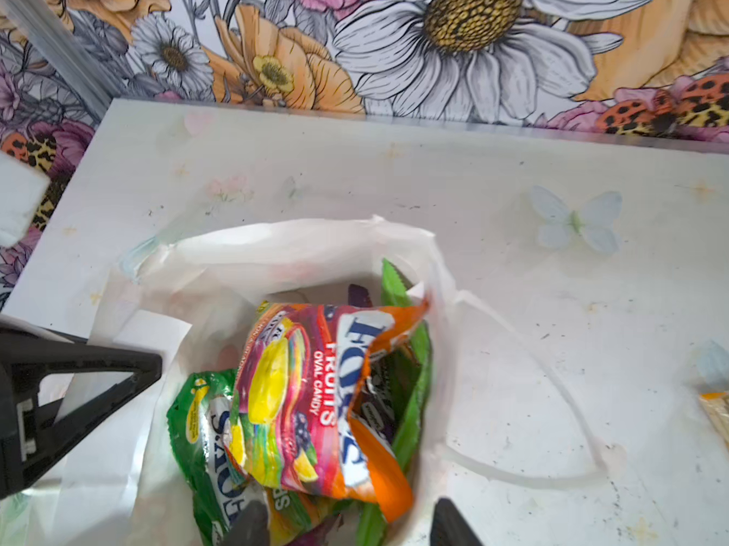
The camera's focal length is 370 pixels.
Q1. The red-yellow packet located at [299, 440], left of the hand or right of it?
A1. left

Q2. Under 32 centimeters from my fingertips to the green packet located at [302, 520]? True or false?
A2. True

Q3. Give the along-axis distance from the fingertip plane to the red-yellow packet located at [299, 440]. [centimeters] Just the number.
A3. 9.4

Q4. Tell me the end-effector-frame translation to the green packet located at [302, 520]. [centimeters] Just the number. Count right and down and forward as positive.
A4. -2.8, 13.6, 9.7

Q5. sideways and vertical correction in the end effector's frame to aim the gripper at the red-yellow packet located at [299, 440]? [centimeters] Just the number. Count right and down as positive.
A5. -2.6, 6.8

